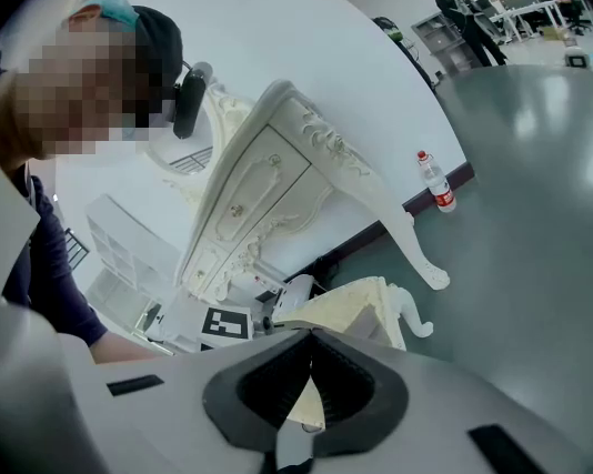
closest between point (389, 273) and point (371, 235): Point (389, 273).
estimated depth of point (258, 208): 398 mm.
point (396, 264) depth estimate: 680 mm.
